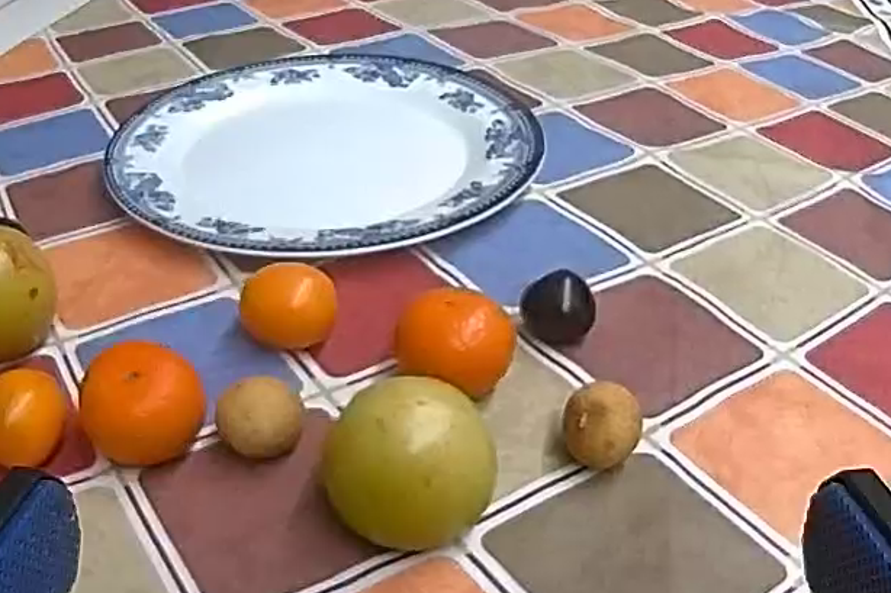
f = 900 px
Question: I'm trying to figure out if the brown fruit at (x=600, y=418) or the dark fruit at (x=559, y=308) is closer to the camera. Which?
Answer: The brown fruit

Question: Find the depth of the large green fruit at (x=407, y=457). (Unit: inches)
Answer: 9.1 in

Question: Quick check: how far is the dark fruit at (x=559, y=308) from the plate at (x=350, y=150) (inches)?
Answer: 6.9 in

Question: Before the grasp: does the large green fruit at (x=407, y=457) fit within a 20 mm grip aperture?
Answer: No

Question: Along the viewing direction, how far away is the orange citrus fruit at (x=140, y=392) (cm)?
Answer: 25.6 cm

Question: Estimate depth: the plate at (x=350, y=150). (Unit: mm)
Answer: 457 mm

